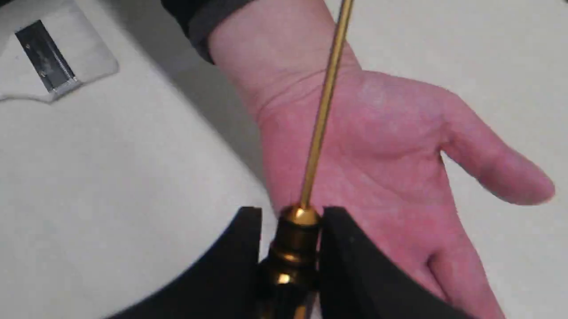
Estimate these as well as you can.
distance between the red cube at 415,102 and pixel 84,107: Not in the image
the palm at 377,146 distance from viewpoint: 17.3 centimetres
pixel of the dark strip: 45,55
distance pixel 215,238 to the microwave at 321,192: Not visible
